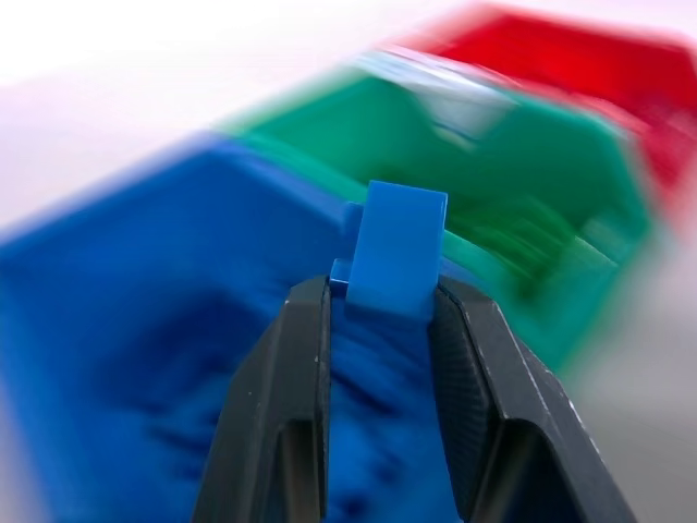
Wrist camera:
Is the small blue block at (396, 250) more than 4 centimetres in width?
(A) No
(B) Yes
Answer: A
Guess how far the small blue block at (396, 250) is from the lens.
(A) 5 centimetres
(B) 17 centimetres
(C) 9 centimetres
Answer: C
